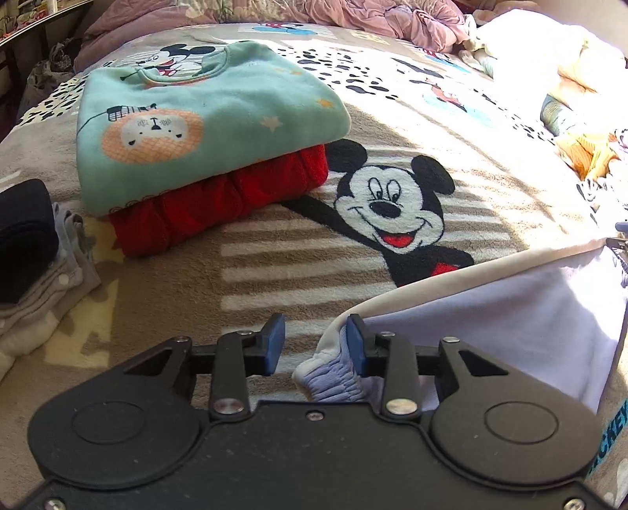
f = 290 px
What depth would a depth sensor at the camera report for pixel (133, 61), in inches? Roughly is fine. Answer in JSON. -> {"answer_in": 19}
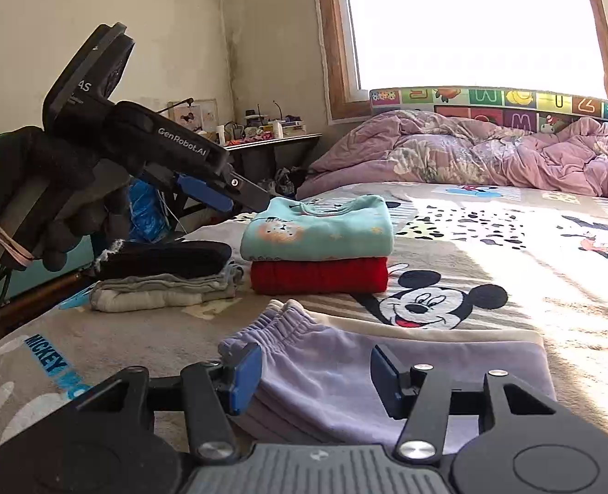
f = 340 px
What depth would a depth sensor at the camera report for pixel (171, 472), in inches? Roughly is fine. Answer in JSON. -> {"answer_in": 2}
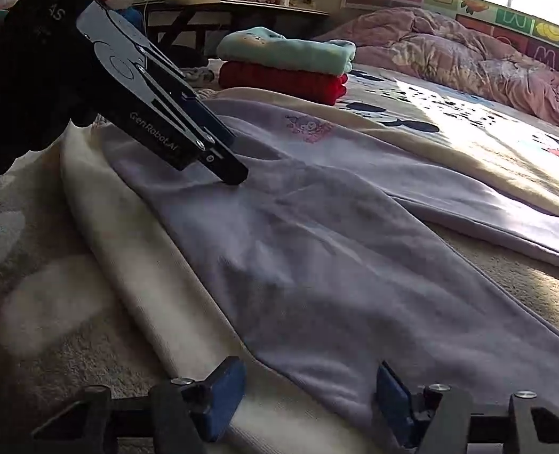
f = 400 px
What depth would a depth sensor at the camera report for pixel (199, 150), in inches? Roughly is fine. Answer in JSON. -> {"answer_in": 9}
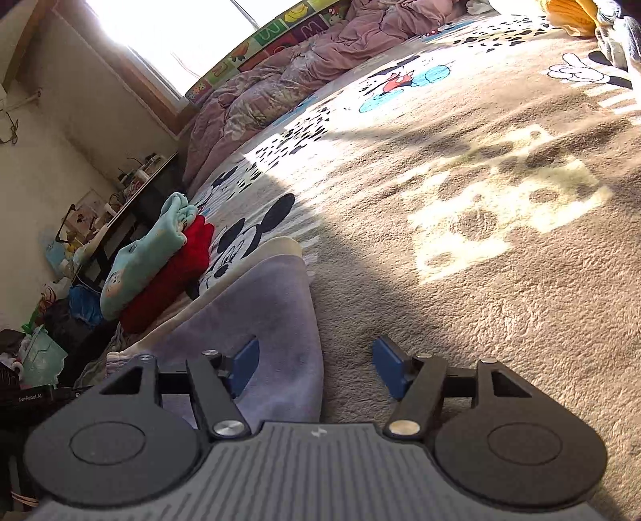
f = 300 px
What depth would a depth sensor at the camera report for pixel (362, 335), in inches? Roughly is fine. Answer in JSON. -> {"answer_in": 7}
